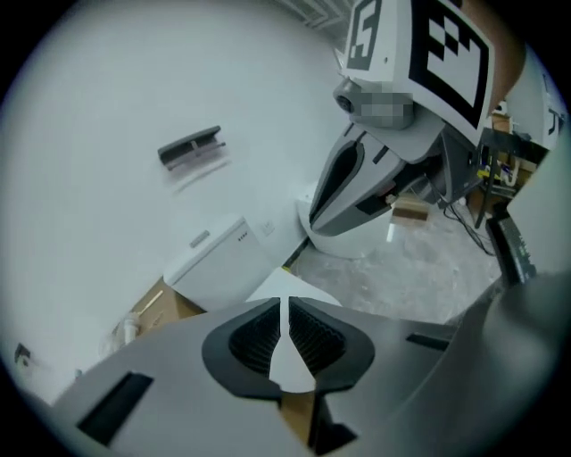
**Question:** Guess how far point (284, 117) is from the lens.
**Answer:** 833 millimetres

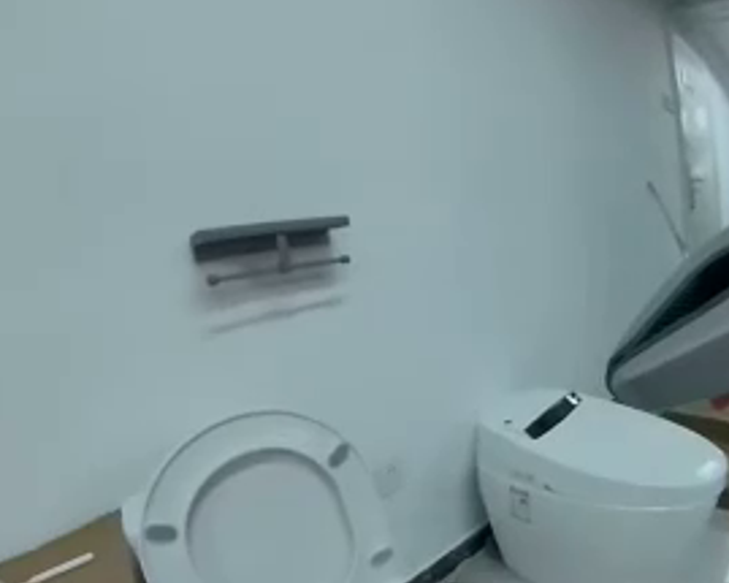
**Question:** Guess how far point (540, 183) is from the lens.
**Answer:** 1362 millimetres

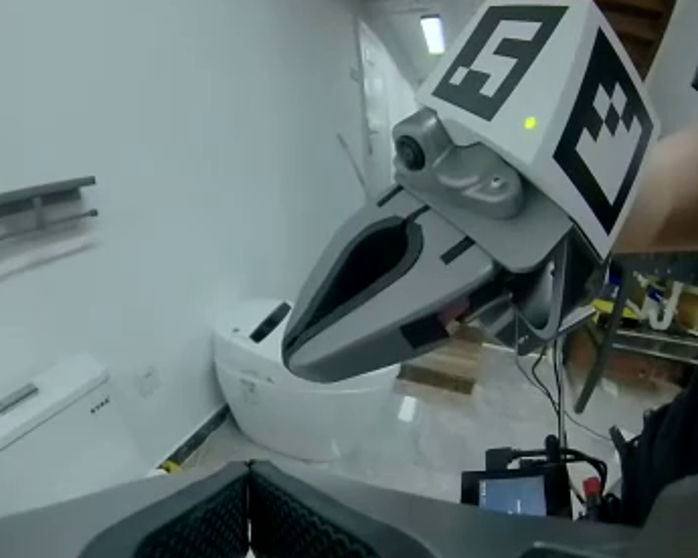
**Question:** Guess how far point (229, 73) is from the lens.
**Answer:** 1052 millimetres

